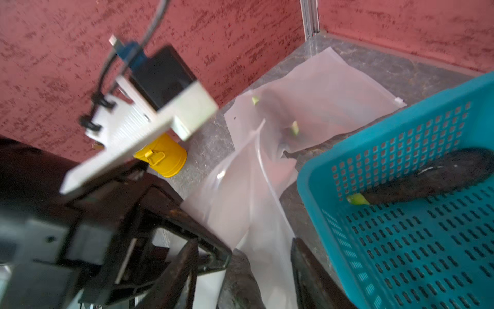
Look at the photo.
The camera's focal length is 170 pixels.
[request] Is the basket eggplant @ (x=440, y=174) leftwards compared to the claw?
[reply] No.
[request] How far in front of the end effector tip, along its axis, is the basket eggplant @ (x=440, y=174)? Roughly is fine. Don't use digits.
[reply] Twelve centimetres.
